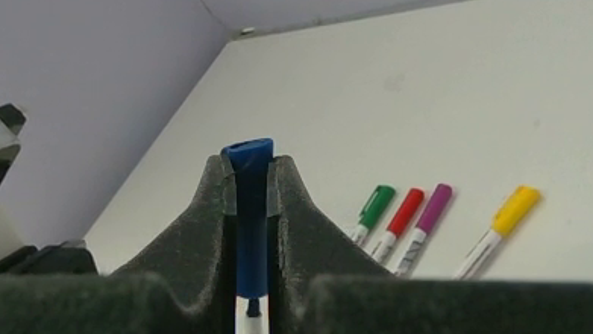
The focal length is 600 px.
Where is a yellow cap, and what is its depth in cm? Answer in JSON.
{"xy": [523, 198], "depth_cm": 40.6}
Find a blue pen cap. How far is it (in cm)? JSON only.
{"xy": [251, 158], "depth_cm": 13.7}
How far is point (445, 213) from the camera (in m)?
0.45
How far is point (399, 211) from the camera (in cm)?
46.6
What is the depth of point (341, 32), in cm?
74.4
